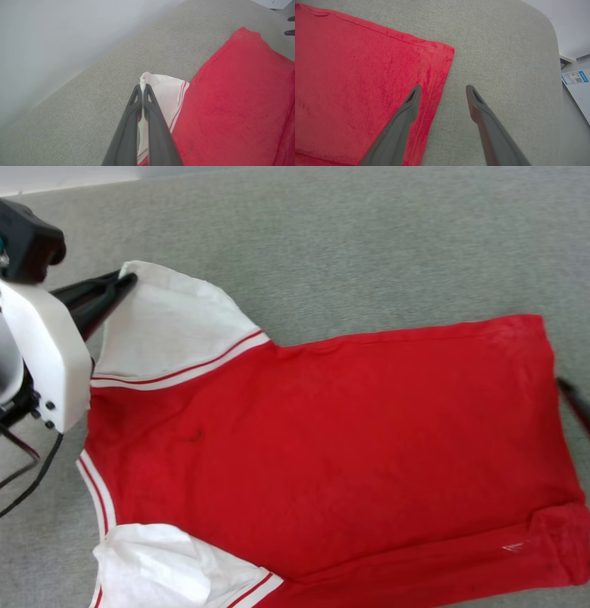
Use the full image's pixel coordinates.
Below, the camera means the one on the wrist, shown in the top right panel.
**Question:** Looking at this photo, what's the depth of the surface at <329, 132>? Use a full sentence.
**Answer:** The picture puts the surface at <329, 132> at a depth of 5.6 in.

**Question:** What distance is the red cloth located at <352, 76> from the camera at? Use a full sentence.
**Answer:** Looking through the camera, the red cloth located at <352, 76> is about 6.2 in away.

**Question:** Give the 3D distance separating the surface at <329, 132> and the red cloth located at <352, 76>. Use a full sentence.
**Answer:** The straight-line distance between the surface at <329, 132> and the red cloth located at <352, 76> is 3.2 in.

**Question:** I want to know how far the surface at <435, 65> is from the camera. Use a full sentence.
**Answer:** The camera's distance to the surface at <435, 65> comes out to 7.0 in.

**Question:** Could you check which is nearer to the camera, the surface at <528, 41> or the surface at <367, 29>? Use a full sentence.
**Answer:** When the surface at <528, 41> and the surface at <367, 29> are compared by distance to the camera, the closer is the surface at <367, 29>.

